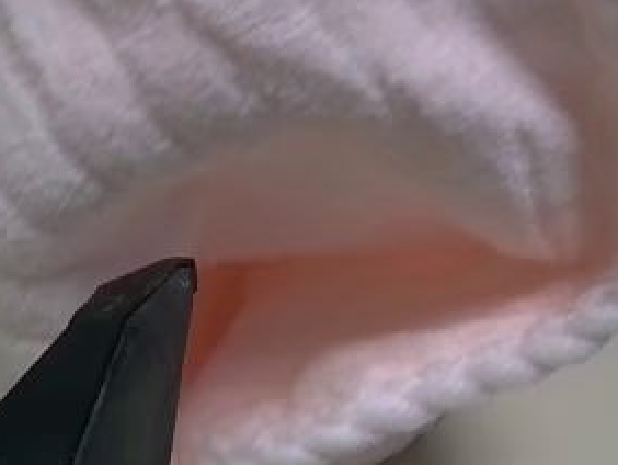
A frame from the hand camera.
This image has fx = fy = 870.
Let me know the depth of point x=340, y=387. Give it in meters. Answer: about 0.164 meters
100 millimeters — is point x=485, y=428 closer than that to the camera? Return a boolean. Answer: false
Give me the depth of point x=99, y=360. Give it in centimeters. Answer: about 9.2 centimeters
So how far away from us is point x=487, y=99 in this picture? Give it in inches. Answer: about 5.5 inches
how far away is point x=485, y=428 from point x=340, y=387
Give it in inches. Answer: about 3.9 inches
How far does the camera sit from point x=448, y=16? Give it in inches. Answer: about 5.5 inches
